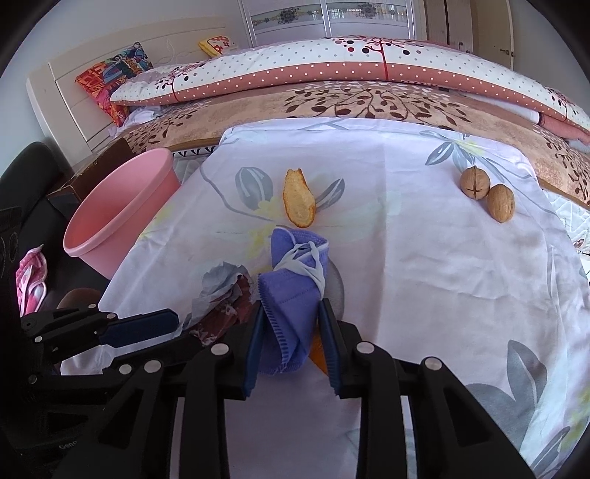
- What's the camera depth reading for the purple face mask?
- ~4.6 in
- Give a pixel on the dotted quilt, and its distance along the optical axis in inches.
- (350, 62), 14.9 in
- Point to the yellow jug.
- not found
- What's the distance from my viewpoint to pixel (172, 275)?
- ~6.9 in
